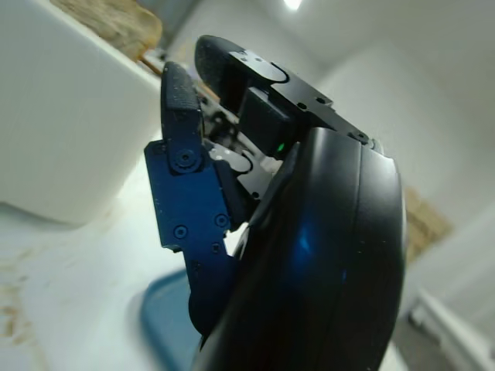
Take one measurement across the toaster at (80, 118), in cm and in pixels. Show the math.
Physical size ≈ 16.7 cm
Opposite edges: (80, 24), (80, 224)
Apparent size = 224 − 24 = 200 px
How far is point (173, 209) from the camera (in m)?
0.07
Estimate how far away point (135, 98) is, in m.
0.18
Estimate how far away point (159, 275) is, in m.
0.24
